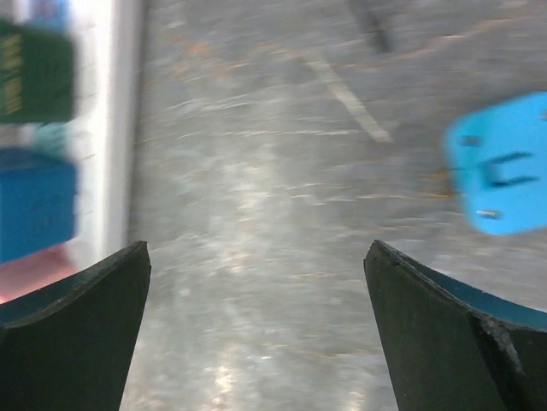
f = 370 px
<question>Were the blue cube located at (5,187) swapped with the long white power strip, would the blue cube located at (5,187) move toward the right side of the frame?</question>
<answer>Yes.</answer>
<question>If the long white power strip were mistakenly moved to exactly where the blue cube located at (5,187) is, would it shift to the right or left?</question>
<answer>Left.</answer>
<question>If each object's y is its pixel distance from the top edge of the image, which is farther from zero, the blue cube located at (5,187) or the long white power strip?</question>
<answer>The blue cube.</answer>
